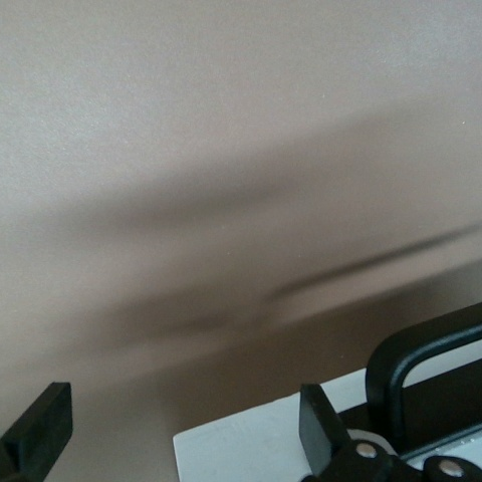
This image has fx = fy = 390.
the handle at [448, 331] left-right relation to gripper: right
